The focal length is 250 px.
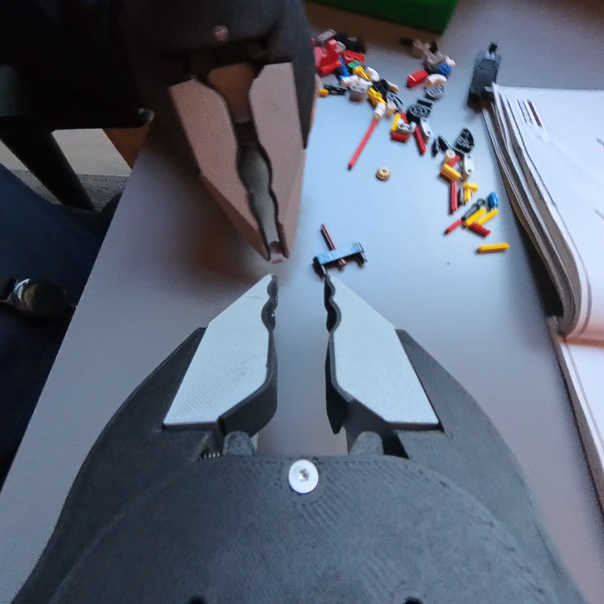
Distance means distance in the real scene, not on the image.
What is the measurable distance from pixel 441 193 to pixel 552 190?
7.8 centimetres

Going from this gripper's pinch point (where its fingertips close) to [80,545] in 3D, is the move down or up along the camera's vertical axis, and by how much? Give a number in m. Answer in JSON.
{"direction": "down", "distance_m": 0.056}

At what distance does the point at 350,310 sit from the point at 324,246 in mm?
105

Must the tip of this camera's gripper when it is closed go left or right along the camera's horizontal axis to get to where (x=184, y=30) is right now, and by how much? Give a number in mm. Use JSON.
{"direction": "left", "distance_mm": 56}

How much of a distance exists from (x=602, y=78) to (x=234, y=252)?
0.44 m

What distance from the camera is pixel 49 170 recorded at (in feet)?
1.15

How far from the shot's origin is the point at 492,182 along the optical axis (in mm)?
223

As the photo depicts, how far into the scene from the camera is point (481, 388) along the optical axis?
163 millimetres

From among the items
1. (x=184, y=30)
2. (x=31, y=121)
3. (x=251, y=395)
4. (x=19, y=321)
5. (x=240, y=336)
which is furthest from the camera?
(x=31, y=121)

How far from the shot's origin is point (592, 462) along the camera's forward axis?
14.8 centimetres

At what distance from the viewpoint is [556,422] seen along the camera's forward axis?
0.16 metres

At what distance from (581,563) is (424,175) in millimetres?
269

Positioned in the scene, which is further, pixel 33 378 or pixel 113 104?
pixel 113 104

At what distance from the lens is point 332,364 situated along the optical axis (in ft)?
0.26

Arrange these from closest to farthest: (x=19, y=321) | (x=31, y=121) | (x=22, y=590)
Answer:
(x=22, y=590)
(x=19, y=321)
(x=31, y=121)

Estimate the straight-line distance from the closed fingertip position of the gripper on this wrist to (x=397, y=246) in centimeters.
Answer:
9.4

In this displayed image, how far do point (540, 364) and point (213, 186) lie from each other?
238mm

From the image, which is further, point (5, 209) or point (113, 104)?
point (113, 104)

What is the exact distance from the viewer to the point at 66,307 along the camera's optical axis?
20.0 centimetres

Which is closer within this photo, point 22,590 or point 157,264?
point 22,590

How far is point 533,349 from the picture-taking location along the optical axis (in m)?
0.17

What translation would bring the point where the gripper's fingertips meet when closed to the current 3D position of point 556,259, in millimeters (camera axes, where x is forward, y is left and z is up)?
(26, -179, 16)

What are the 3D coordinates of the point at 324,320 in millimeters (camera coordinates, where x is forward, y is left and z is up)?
(177, -16, -13)

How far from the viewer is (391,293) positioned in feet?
0.61

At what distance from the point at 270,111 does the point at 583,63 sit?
0.40m

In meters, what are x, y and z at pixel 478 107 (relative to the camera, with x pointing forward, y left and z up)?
(0.258, -0.180, 0.198)

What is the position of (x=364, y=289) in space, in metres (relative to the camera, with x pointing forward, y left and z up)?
(0.186, -0.046, 0.009)
